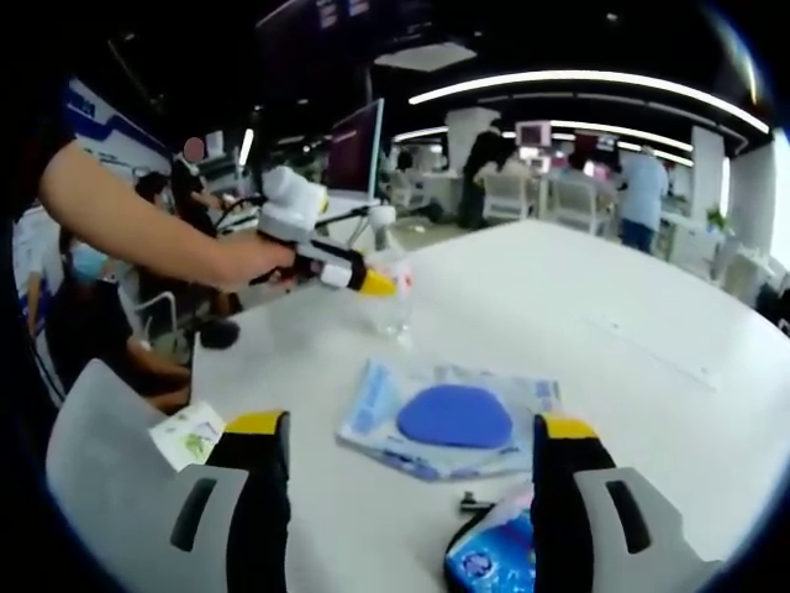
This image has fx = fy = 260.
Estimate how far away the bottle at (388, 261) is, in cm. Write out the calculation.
Physical span: about 18.2 cm
Opposite edges: (387, 205), (391, 335)
Span in pixels = sqrt((391 - 387)^2 + (335 - 205)^2) = 130 px
Distance = focal length * physical span / span in pixels = 260 * 18.2 / 130 = 36.4 cm
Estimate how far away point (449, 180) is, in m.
3.783
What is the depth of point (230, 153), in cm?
312.3
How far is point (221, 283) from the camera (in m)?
0.234
